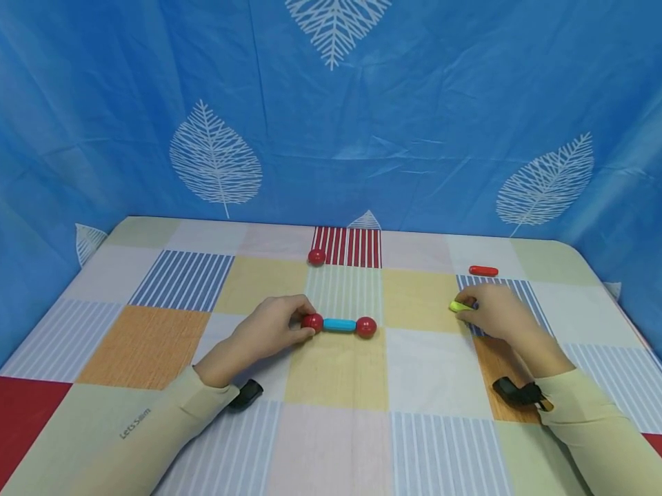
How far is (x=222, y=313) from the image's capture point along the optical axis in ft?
1.751

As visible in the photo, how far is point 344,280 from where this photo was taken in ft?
2.015

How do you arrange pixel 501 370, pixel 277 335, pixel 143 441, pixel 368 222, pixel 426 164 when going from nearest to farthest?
1. pixel 143 441
2. pixel 277 335
3. pixel 501 370
4. pixel 426 164
5. pixel 368 222

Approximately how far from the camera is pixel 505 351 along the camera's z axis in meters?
0.519

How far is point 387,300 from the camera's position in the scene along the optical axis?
586 mm

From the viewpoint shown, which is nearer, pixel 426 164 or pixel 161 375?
pixel 161 375

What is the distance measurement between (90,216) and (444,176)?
2.234 ft

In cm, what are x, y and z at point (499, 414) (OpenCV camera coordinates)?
(23.4, 25.9, 45.0)

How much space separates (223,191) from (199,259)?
0.506 feet

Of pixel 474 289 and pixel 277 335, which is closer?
pixel 277 335

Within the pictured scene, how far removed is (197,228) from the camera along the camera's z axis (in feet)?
2.254

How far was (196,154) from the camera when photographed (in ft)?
1.875

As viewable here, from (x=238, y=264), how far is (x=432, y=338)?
1.252 feet

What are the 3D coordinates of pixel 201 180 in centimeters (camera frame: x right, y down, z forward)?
(-24.7, -14.4, 61.6)

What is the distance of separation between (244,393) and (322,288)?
0.770ft

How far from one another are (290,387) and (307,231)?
0.354 meters

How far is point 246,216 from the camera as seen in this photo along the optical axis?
2.269ft

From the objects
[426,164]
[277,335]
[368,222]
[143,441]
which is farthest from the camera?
[368,222]

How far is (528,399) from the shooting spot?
442 mm

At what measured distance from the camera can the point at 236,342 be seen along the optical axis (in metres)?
0.416

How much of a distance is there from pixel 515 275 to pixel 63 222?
830 mm

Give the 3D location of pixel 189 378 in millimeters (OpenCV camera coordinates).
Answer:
(-163, 168, 372)
